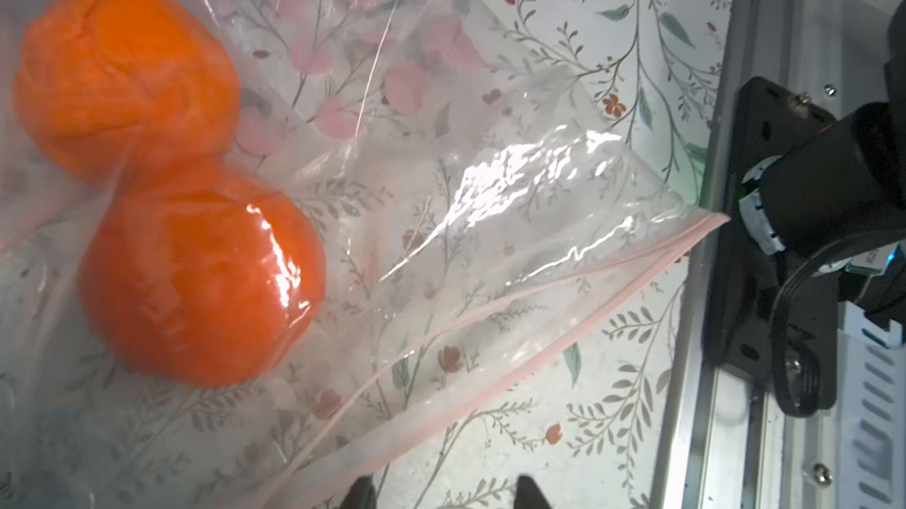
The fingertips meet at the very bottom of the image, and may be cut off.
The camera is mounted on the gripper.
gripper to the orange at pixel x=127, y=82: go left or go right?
Left!
